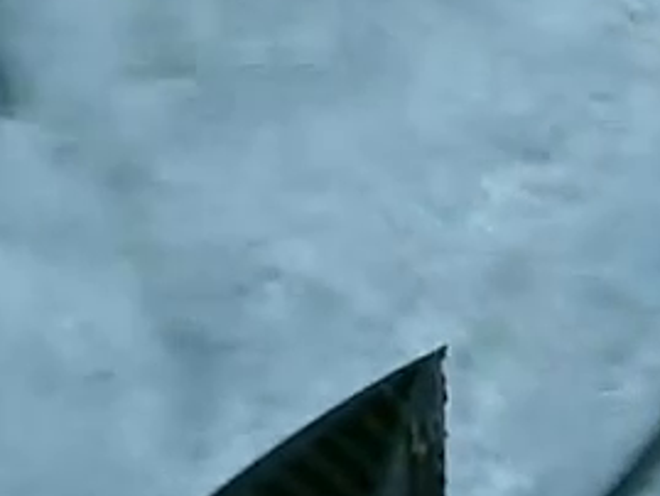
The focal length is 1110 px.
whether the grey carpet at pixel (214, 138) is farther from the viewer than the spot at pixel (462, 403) no
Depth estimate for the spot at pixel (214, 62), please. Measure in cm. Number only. 14.8
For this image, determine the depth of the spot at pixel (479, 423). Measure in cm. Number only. 18.7
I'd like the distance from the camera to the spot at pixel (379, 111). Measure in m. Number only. 0.153
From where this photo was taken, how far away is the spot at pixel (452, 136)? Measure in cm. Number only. 15.6
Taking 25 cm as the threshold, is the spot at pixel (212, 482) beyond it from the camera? no
